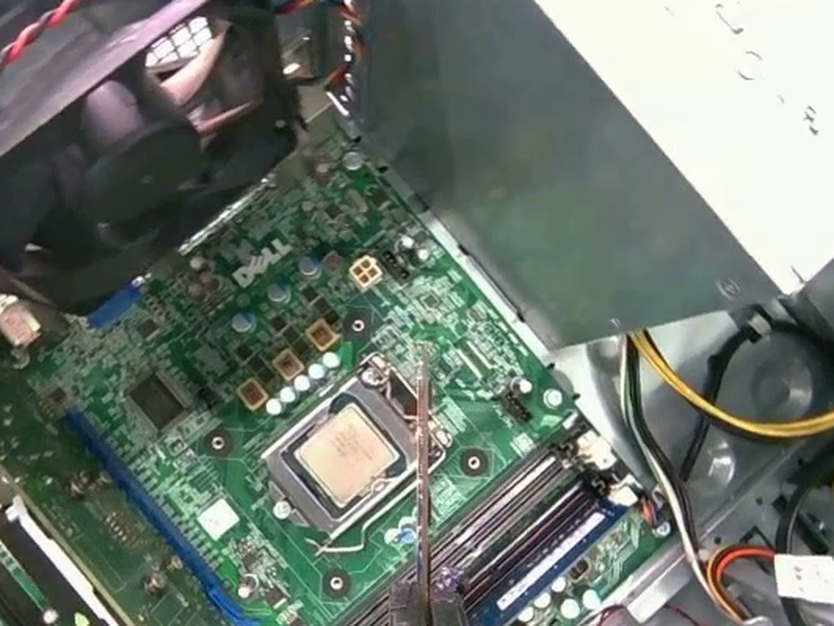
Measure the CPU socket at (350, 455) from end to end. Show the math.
Real size ≈ 6.6 cm
Edge pixels: (293, 507), (415, 399)
Size in pixels = √((415 − 293)² + (507 − 399)²) = 163 px
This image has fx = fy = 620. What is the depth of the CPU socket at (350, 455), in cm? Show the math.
Distance from the camera = focal length × real size ÷ size in pixels = 620 × 6.6 ÷ 163 = 25.1 cm
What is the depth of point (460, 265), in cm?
27.2
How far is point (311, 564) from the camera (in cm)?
25.4
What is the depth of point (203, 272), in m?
0.25
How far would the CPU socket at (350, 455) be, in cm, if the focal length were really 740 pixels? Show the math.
Distance from the camera = focal length × real size ÷ size in pixels = 740 × 6.6 ÷ 163 = 30.0 cm
